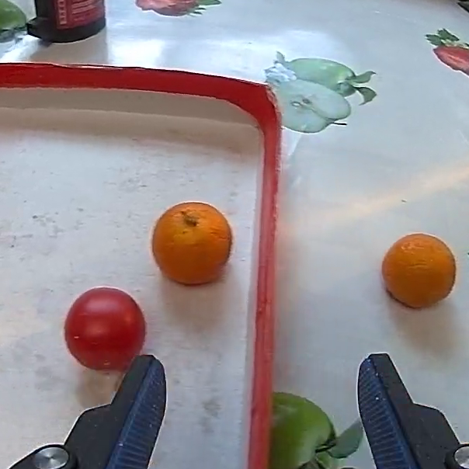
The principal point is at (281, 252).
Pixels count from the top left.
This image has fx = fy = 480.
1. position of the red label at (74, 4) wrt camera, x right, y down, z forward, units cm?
-13.9, -17.8, 30.9
